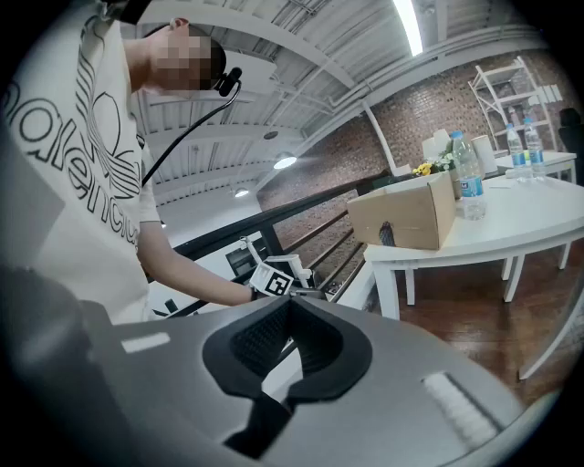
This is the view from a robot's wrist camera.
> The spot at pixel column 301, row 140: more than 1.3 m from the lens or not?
Yep
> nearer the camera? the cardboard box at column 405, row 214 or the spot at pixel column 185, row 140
The cardboard box at column 405, row 214
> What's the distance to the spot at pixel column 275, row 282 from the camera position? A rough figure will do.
32 cm
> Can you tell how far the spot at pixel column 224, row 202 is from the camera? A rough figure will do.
437 cm
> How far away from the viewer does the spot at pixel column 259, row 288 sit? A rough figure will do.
31 cm
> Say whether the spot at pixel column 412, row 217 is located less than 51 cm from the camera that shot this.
Yep
